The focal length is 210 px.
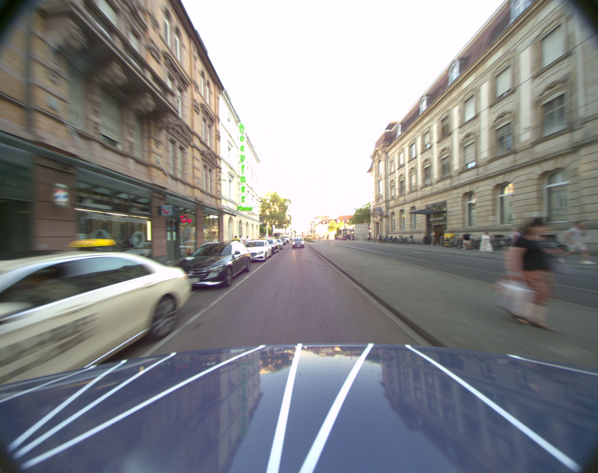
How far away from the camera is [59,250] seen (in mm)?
6107

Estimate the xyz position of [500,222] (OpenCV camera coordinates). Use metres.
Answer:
(17.22, -1.37, 18.07)

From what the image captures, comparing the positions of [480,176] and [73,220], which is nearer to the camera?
[73,220]

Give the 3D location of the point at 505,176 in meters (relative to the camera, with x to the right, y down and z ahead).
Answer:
(16.59, -5.07, 17.01)

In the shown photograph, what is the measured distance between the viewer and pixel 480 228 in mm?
19423

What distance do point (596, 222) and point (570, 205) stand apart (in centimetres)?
204

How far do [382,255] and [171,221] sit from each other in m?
13.8

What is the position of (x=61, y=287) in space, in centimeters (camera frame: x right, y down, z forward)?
(-251, 51, 221)

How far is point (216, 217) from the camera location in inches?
726

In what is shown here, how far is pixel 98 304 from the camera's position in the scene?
7.90ft

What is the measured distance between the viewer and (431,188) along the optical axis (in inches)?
1043

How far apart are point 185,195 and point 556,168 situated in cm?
2394

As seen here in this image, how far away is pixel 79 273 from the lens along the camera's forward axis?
2.43 meters

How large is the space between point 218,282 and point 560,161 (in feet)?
70.0

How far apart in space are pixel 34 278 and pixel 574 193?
875 inches

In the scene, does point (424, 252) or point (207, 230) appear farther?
point (207, 230)

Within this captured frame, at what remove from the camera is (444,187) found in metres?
24.0

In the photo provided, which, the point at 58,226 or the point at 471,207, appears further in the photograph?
the point at 471,207

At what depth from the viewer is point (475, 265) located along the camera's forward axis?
9.87 metres

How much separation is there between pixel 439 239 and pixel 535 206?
15372 millimetres

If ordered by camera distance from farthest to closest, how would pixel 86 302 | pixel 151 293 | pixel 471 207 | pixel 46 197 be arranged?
pixel 471 207 > pixel 46 197 > pixel 151 293 > pixel 86 302

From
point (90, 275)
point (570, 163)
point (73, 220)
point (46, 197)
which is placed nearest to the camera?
point (90, 275)

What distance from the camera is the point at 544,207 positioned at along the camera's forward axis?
14.7m
